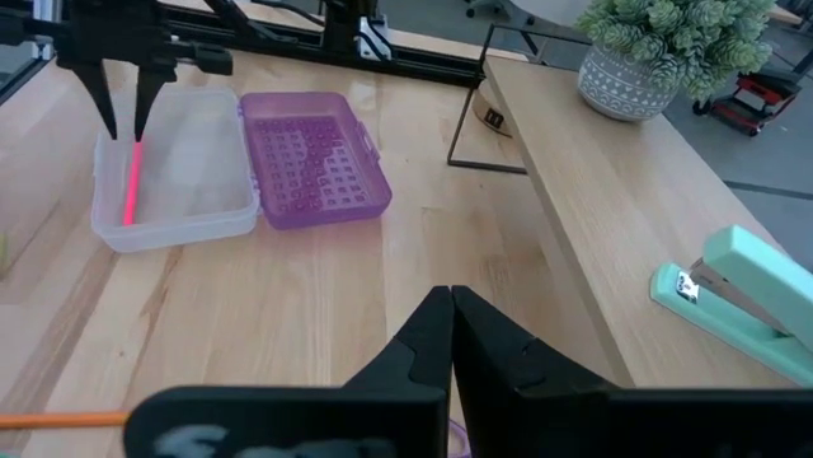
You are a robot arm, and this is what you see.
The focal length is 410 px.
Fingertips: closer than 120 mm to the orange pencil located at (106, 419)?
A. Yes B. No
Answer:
B
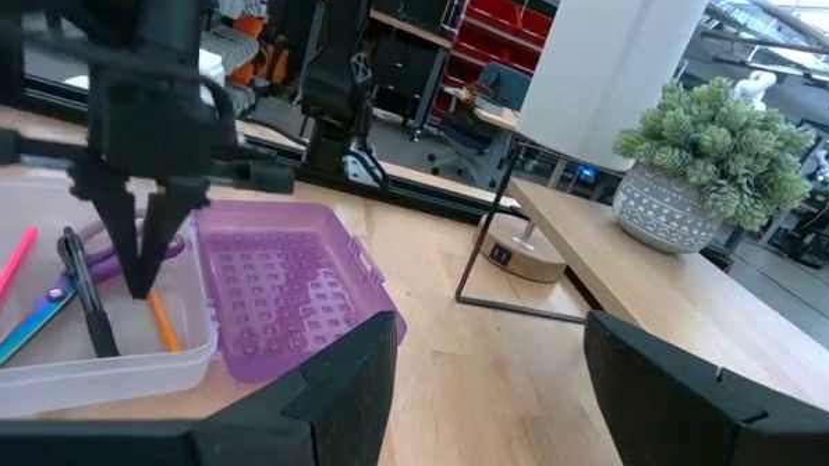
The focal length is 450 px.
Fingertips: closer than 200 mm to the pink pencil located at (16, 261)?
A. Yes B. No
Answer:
B
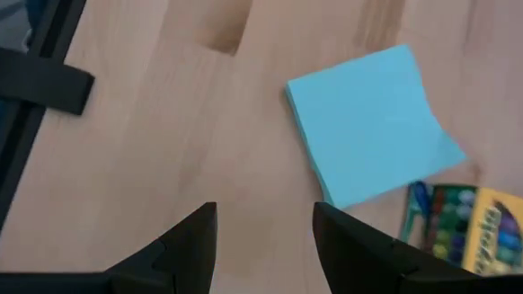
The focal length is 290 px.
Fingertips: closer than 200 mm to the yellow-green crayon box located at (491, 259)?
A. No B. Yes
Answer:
B
